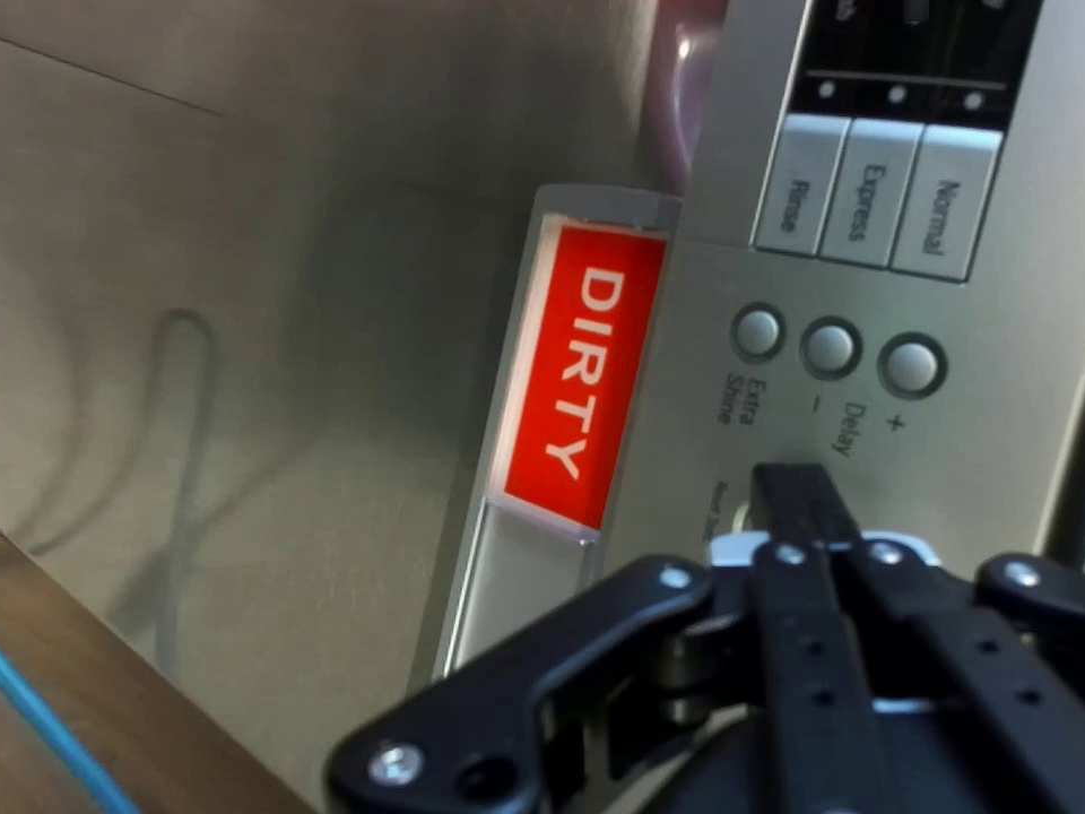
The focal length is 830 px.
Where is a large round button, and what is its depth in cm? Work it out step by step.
Position in the image: (833, 343)
Edge pixels: (801, 348), (859, 348)
Apparent size = 859 - 801 = 58 px
True size ~ 1.2 cm
Distance from the camera = focal length * true size / apparent size = 830 * 1.2 / 58 = 17.2 cm
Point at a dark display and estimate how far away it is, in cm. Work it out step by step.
Position in the image: (918, 60)
Edge pixels: (803, 46), (1022, 65)
Apparent size = sqrt((1022 - 803)**2 + (65 - 46)**2) = 220 px
True size ~ 4.6 cm
Distance from the camera = focal length * true size / apparent size = 830 * 4.6 / 220 = 17.4 cm
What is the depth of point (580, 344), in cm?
22.6
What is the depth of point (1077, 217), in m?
0.156
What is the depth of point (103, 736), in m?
0.404
